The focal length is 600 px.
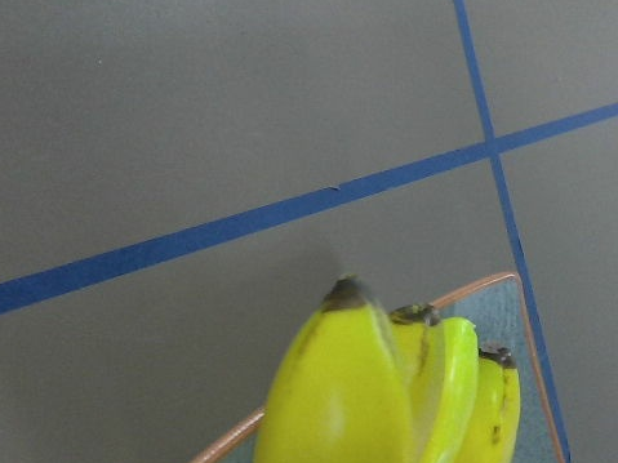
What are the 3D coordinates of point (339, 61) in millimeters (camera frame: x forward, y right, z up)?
(309, 15, 86)

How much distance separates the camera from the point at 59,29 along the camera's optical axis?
221mm

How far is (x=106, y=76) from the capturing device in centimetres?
23.1

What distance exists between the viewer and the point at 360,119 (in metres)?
0.314

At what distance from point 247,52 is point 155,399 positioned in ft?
0.515

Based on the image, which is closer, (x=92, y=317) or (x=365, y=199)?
(x=92, y=317)

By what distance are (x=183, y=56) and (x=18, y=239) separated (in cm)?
10.3

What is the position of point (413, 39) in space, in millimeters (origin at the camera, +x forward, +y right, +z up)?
(347, 58, 108)

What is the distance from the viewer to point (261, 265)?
26.7cm

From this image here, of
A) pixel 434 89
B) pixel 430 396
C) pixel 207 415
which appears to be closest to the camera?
pixel 430 396

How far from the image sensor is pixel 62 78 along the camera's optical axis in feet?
0.721

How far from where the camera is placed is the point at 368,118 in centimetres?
31.8

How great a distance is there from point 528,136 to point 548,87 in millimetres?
48

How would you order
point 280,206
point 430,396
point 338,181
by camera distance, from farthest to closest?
1. point 338,181
2. point 280,206
3. point 430,396

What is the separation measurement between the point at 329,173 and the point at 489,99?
146 mm

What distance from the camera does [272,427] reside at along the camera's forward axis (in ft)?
0.416

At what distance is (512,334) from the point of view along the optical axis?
275 millimetres

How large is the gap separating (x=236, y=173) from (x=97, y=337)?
3.64 inches

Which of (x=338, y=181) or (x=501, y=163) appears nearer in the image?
(x=338, y=181)

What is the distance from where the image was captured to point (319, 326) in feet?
0.440

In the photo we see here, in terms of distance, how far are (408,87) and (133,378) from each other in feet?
0.710

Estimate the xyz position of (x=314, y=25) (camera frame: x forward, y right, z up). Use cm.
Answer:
(30.0, 0.2, 10.2)

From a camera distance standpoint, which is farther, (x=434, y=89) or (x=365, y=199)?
(x=434, y=89)
